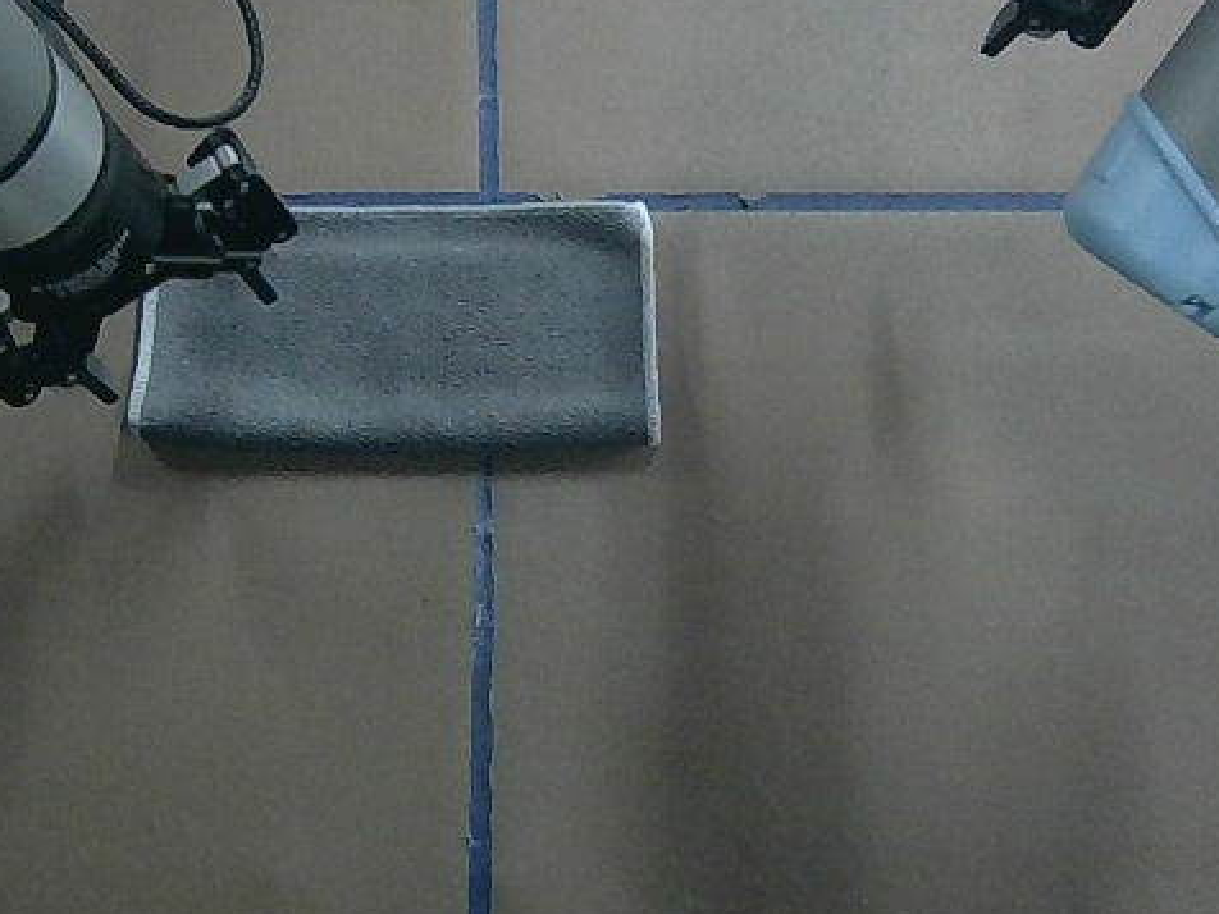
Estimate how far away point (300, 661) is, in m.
0.81
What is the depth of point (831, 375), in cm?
86.3
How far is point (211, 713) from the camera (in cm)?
80.6
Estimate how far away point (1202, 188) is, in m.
0.53
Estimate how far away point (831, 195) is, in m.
0.90
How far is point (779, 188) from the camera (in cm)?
89.8
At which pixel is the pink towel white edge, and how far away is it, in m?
(398, 323), 0.862 m
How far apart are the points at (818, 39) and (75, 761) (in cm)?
51.5
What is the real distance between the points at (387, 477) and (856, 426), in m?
0.23
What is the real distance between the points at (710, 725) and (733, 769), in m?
0.02
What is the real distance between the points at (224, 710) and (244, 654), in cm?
2.7
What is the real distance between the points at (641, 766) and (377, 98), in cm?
36.6
